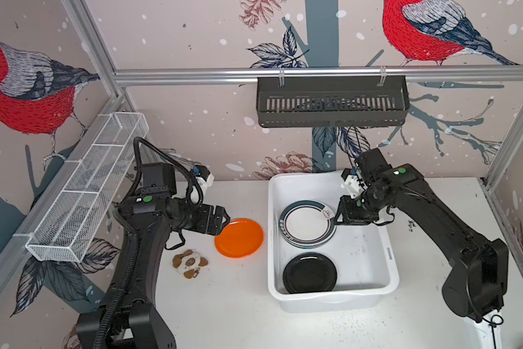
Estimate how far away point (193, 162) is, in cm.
122.0
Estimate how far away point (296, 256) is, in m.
1.010
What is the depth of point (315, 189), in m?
1.075
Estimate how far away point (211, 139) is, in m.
1.138
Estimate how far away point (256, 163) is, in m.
1.220
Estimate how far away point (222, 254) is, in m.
1.044
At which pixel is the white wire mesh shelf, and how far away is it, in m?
(117, 136), 0.926 m
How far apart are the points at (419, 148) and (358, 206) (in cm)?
50.5
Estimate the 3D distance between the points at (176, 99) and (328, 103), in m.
0.458
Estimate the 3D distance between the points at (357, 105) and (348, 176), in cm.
32.6
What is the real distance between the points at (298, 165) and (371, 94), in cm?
38.4
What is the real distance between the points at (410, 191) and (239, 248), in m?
0.582
